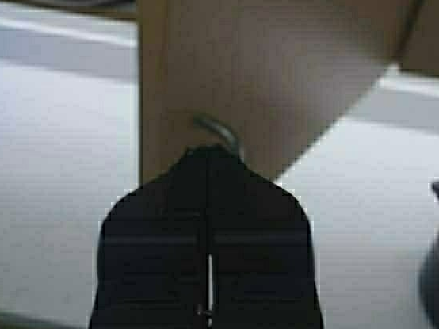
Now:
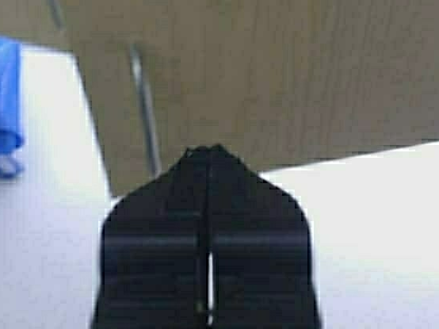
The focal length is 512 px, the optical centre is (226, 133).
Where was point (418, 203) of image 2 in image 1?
[300, 174]
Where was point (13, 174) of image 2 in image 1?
out of view
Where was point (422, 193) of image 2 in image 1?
[303, 167]
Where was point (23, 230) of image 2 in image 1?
out of view
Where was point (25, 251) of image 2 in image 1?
out of view
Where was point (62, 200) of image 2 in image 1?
out of view
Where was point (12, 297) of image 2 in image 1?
out of view
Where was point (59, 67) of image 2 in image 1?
out of view
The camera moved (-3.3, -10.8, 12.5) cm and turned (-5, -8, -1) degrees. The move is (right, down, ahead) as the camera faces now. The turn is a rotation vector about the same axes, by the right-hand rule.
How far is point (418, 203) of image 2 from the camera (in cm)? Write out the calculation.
In image 1: (300, 174)
Lens distortion: small
With the camera's turn undone = (300, 174) rotated by (5, 8, 1) degrees = (374, 132)
Disparity in y = 132 - 203 = -71 px
Pixels from centre = 132 - 133 = -1 px
Depth = (focal length * move down - pixels from centre * move ahead) / disparity = (512 * (-10.8) - (-1) * 12.5) / (-71) = (-5529.6 - (-12.5)) / (-71) = -5517.1 / (-71) = 77.7 cm
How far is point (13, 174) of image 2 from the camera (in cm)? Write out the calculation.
In image 1: out of view, so can't triangulate
Depth by eye ≈ 77.9 cm
